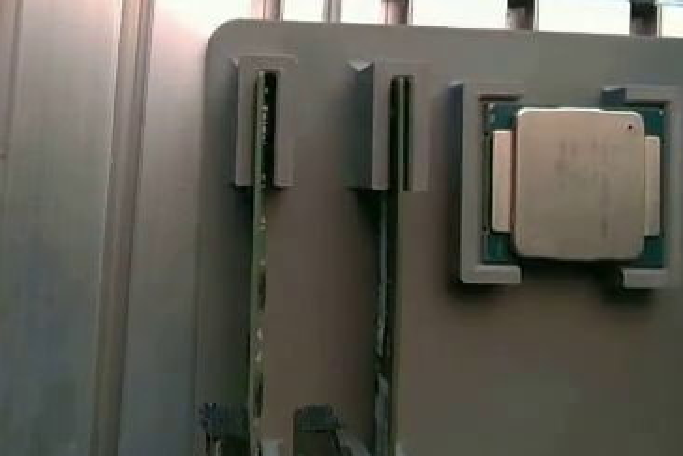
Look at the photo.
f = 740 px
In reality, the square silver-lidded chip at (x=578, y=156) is 0.038m wide.
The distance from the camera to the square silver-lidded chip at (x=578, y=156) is 0.208m.
